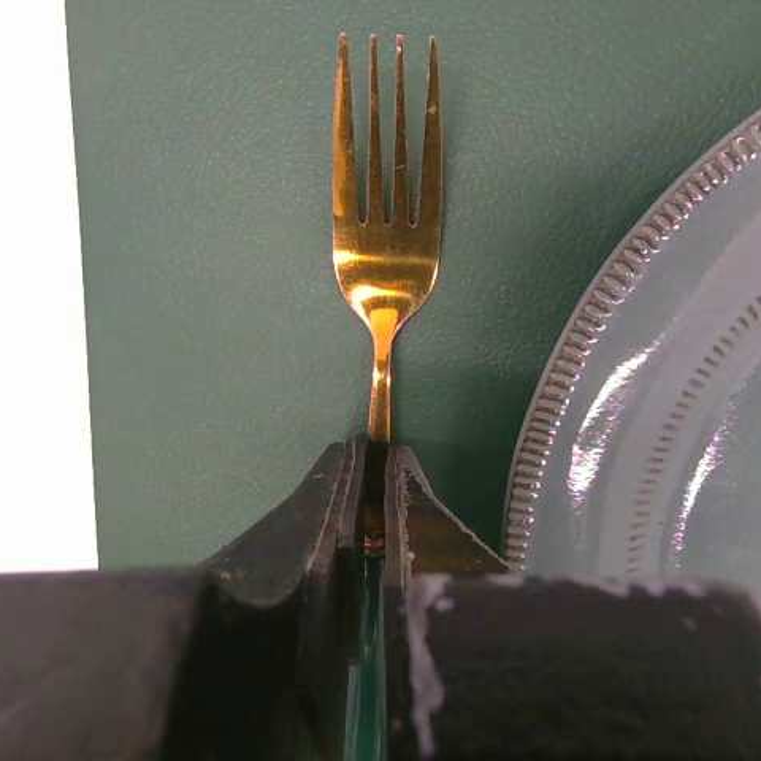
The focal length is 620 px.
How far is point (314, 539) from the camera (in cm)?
8.7
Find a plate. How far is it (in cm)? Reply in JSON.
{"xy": [711, 435], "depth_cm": 12.9}
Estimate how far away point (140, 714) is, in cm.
3.0
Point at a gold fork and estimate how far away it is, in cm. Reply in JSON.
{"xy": [384, 260], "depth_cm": 13.6}
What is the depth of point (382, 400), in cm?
14.1
